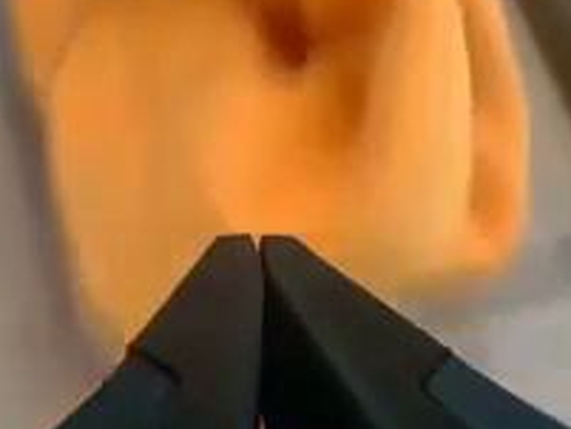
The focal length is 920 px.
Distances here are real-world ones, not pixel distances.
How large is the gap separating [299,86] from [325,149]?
16 mm

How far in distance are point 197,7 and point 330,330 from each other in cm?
14.2

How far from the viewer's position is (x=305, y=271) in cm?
9.5

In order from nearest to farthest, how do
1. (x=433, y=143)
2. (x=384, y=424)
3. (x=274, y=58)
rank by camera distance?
(x=384, y=424)
(x=433, y=143)
(x=274, y=58)

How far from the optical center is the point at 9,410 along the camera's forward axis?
237 mm

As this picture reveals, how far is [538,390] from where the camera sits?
276 millimetres

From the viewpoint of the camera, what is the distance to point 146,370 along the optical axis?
0.233 feet

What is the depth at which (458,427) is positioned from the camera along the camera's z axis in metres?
0.066

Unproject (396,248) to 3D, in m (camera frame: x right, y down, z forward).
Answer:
(0.021, 0.006, 0.186)

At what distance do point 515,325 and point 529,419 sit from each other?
22.0cm

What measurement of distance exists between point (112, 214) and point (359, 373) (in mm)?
144

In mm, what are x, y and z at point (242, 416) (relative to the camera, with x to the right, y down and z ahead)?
(-3, 14, 66)

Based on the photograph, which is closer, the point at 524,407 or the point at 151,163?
the point at 524,407

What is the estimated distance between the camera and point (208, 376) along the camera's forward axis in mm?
71

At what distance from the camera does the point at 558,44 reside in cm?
31.1

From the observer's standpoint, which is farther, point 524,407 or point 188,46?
point 188,46

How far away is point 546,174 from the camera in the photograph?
0.980 feet

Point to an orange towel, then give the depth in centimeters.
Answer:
(254, 49), 20.6 centimeters
